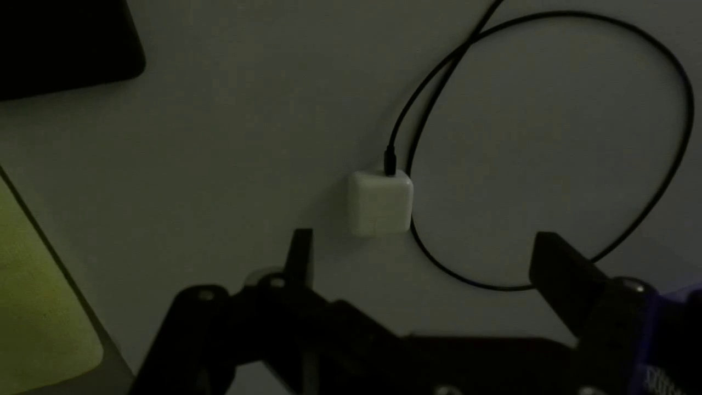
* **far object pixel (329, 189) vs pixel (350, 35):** pixel (329, 189)
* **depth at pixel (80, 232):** 286 mm
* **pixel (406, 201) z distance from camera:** 282 mm
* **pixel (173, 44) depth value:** 248 mm
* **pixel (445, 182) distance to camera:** 317 mm
